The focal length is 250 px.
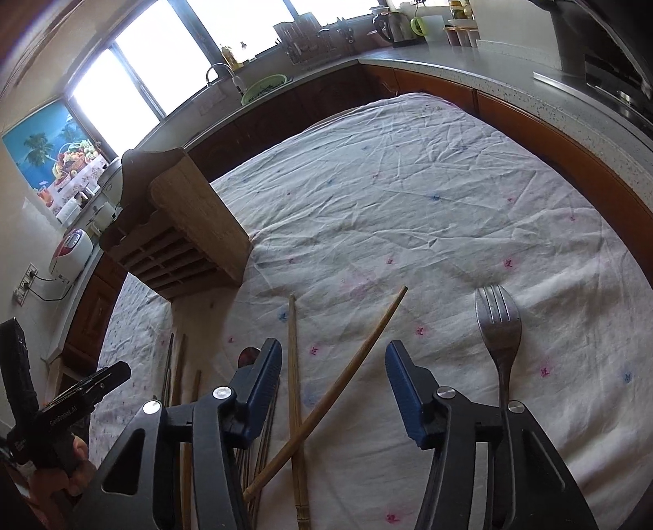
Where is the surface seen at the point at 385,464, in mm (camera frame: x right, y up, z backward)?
(31, -107, -114)

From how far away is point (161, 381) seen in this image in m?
0.22

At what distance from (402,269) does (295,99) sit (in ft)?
4.15

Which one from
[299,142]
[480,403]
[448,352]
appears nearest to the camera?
[480,403]

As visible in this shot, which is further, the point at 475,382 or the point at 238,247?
the point at 238,247

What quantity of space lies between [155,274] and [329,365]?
9.22 inches

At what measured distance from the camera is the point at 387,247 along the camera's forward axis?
0.673 ft

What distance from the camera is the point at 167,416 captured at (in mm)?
64

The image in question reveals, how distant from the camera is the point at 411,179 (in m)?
0.24

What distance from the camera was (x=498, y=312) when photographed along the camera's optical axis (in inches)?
5.14

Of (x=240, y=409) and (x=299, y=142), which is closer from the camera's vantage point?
(x=240, y=409)

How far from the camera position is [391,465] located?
0.11m

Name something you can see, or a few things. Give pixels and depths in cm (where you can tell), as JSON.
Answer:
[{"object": "rice cooker", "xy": [72, 253]}, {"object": "metal fork", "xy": [498, 326], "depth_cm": 12.3}, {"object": "grey counter", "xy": [510, 82]}]

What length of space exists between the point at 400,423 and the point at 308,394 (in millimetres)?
66

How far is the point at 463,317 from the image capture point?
0.15 meters

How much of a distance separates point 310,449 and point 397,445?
0.06 meters

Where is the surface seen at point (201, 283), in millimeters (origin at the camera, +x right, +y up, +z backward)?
(-148, -4, -259)

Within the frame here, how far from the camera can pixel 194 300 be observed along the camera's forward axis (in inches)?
10.78
